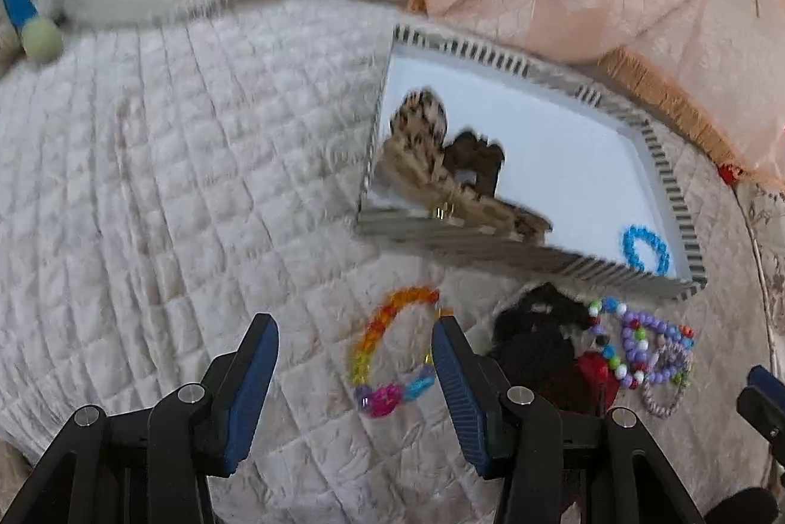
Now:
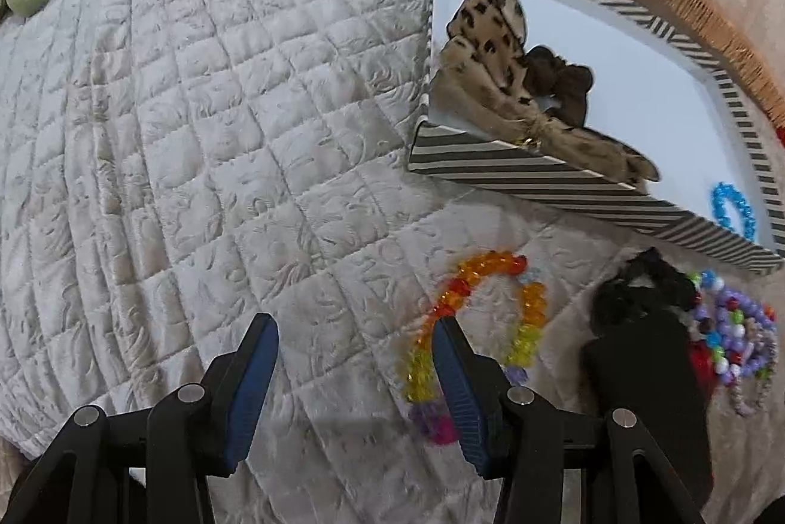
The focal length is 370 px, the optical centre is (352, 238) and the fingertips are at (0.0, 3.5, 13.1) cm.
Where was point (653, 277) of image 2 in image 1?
[549, 304]
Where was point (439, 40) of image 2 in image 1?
[387, 127]
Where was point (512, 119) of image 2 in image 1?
[433, 193]
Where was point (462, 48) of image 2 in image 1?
[397, 142]
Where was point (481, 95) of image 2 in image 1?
[411, 176]
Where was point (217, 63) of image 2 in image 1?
[217, 140]
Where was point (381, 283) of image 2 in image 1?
[335, 307]
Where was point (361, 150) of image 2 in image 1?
[323, 215]
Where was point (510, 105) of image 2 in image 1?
[431, 184]
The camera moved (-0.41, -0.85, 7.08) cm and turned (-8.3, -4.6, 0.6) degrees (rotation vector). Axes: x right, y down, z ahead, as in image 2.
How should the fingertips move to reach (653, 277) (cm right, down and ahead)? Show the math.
Match in image 1: (549, 304)
Lens distortion: too large to triangulate
Depth ≈ 14.5 cm
Right of the camera ≈ 15.7 cm
Down from the camera ≈ 2.1 cm
Offset = (right, down, depth) - fingertips = (15.7, 2.1, 14.5) - (0.0, 3.5, 13.1) = (15.7, -1.4, 1.4) cm
Is that point where the fingertips would close? no
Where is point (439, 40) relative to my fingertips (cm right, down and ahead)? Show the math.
Match in image 1: (387, 127)
Lens distortion: too large to triangulate
Depth ≈ 19.8 cm
Right of the camera ≈ 5.3 cm
Down from the camera ≈ -12.0 cm
Offset = (right, down, depth) - fingertips = (5.3, -12.0, 19.8) - (0.0, 3.5, 13.1) = (5.3, -15.5, 6.7) cm
Is that point where the fingertips would close? no
